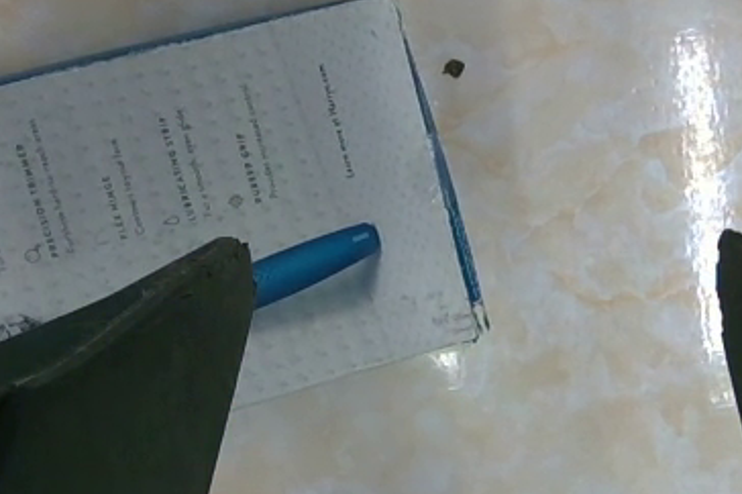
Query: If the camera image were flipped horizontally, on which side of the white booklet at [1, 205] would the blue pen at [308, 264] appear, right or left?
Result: Left.
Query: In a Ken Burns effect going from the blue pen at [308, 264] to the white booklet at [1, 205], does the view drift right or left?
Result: Left.
